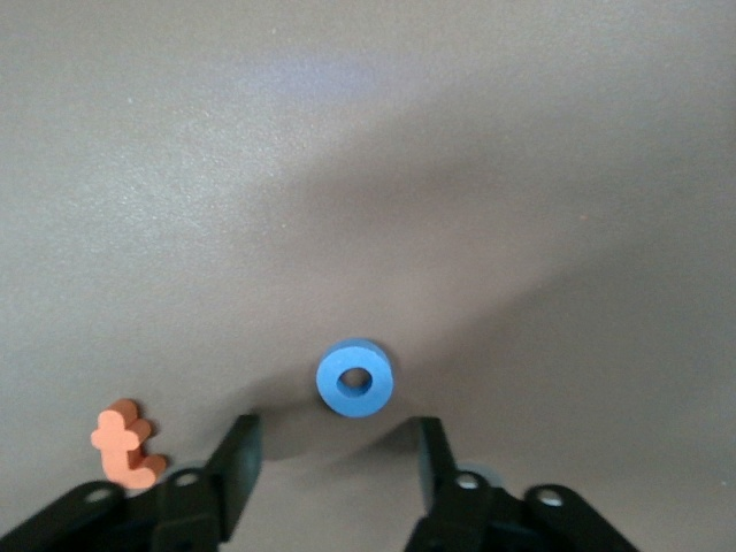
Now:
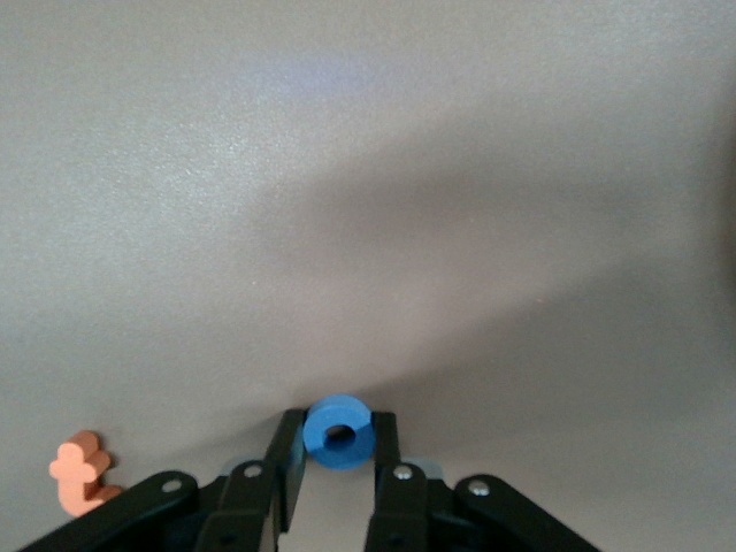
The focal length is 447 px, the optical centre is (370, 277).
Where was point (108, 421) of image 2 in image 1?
[145, 387]
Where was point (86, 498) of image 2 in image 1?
[131, 467]
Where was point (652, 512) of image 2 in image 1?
[718, 440]
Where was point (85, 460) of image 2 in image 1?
[126, 427]
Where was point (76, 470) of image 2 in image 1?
[118, 439]
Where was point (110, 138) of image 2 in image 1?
[124, 88]
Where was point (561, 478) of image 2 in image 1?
[619, 411]
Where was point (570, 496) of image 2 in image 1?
[630, 429]
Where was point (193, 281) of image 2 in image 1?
[221, 231]
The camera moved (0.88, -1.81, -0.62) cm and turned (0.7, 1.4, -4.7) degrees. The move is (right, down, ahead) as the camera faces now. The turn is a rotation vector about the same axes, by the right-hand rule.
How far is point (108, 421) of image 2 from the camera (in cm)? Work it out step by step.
In image 1: (145, 387)
Lens distortion: small
With the camera's turn undone = (145, 387) rotated by (-0.7, -1.4, 4.7) degrees = (122, 375)
Shift in y = 375 - 421 = -46 px
Pixels from centre = 375 - 277 = 98 px
Depth = (focal length * move down - pixels from centre * move ahead) / shift = (447 * (-1.81) - 98 * (-0.62)) / (-46) = (-809.07 - (-60.76)) / (-46) = -748.31 / (-46) = 16.3 cm
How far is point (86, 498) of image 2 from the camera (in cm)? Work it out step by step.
In image 1: (131, 467)
Lens distortion: small
With the camera's turn undone = (131, 467) rotated by (-0.7, -1.4, 4.7) degrees = (100, 455)
Shift in y = 455 - 498 = -43 px
Pixels from centre = 455 - 277 = 178 px
Depth = (focal length * move down - pixels from centre * move ahead) / shift = (447 * (-1.81) - 178 * (-0.62)) / (-43) = (-809.07 - (-110.36)) / (-43) = -698.71 / (-43) = 16.2 cm
